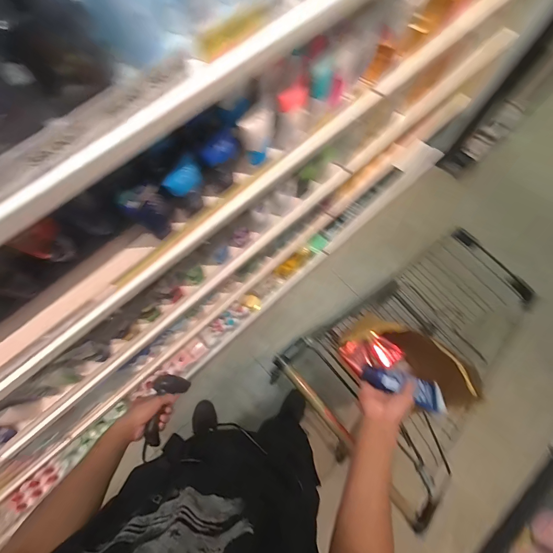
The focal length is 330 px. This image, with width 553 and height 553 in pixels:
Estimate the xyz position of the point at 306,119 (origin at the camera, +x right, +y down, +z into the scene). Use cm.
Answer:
(6.3, -33.5, 70.4)

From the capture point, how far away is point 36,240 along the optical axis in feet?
1.666

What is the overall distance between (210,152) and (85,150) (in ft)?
0.779

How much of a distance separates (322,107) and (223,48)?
37.1 cm

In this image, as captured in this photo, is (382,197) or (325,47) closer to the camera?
(325,47)

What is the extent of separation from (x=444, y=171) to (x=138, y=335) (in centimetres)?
242.5

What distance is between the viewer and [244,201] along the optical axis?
0.702m

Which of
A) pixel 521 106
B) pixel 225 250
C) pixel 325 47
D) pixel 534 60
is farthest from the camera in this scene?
pixel 521 106

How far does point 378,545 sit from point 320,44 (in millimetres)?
816

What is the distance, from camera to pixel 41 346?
0.612 metres

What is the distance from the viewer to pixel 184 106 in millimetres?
393

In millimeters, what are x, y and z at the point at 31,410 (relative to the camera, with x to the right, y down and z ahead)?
(-634, 346, 854)

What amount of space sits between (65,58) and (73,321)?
46.9 centimetres

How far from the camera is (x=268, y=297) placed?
1.783 meters

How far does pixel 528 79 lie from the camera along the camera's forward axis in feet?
5.510

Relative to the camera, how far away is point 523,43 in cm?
145.1

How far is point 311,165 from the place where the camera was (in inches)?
39.92

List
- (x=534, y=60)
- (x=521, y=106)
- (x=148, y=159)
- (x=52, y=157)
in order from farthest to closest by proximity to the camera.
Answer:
(x=521, y=106) > (x=534, y=60) > (x=148, y=159) > (x=52, y=157)

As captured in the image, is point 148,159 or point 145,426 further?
point 145,426

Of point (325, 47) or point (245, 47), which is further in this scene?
point (325, 47)

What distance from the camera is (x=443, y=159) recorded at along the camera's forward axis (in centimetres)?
233.3

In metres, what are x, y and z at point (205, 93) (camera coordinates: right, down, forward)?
(-0.086, -0.221, 0.399)

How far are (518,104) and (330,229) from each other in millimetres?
1266
